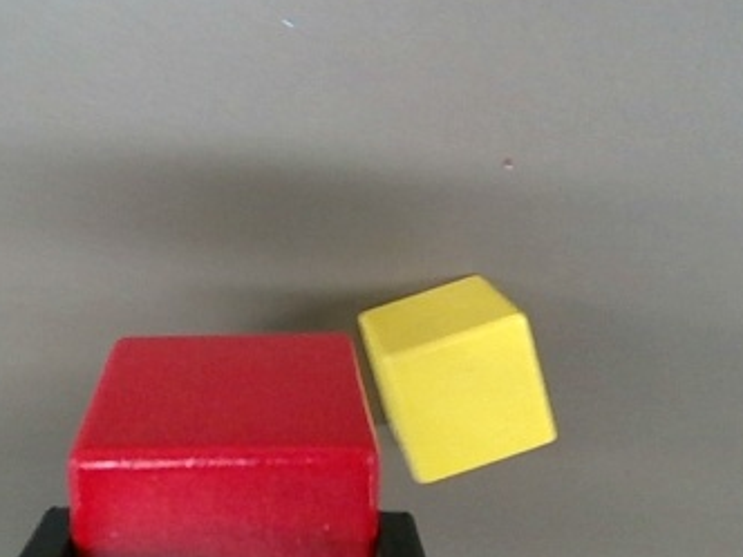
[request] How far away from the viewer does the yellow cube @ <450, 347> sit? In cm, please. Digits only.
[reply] 28.3
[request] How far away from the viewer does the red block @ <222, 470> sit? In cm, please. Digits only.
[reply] 14.0
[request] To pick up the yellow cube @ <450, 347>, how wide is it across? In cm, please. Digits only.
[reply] 5.3
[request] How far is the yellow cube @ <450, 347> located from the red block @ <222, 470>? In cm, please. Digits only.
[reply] 15.8
